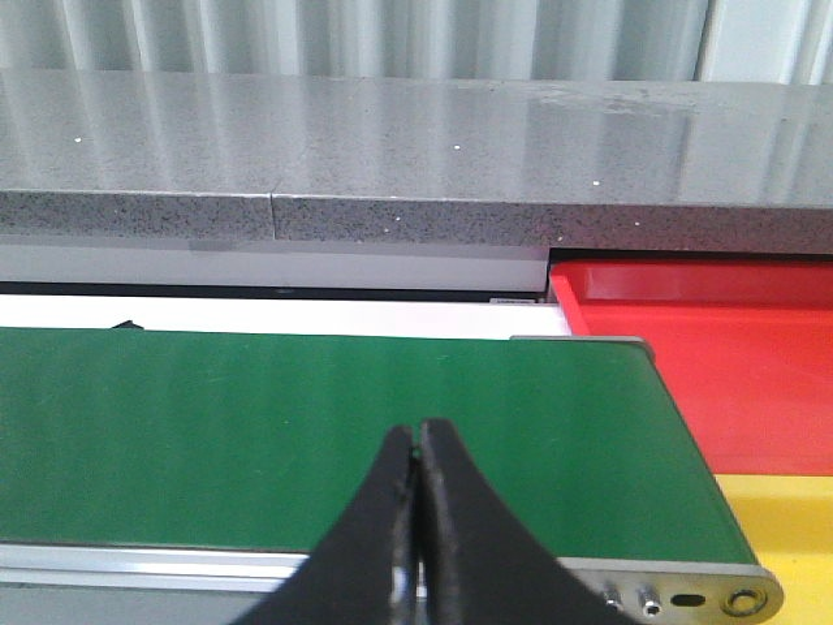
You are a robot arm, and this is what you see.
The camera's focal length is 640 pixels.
Input: I'd like to know the vertical offset, gripper frame, from my fingers' line to the yellow tray @ 785,513. [cm] Answer in a sentence.
Output: For the arm to point straight at the yellow tray @ 785,513, its up/down shift in the gripper's own frame is 13.6 centimeters down.
Input: Determine if the end effector, advanced 10 centimeters along its pointing direction, would still be short of the yellow tray @ 785,513.
Output: yes
Input: Figure out whether the yellow tray @ 785,513 lies left or right of the hand. Answer in a sentence.
Output: Aligning the TCP with the yellow tray @ 785,513 requires a shift to the right.
